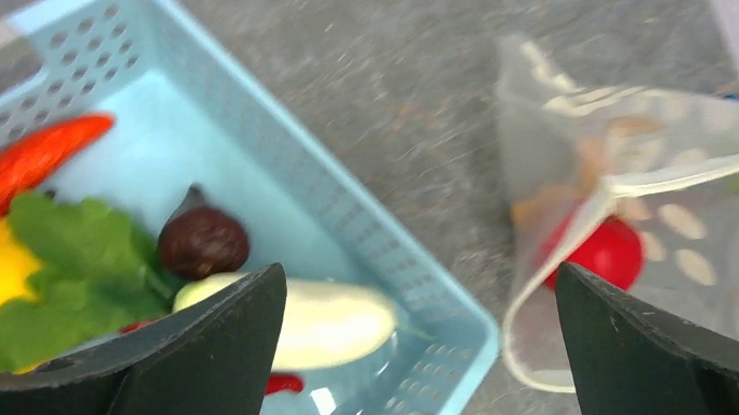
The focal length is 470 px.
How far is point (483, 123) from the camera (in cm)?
41.1
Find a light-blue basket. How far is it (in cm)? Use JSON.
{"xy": [129, 60], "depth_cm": 28.3}
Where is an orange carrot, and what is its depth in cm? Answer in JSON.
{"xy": [28, 161], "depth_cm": 25.1}
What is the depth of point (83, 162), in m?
0.282
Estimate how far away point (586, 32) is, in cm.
49.2
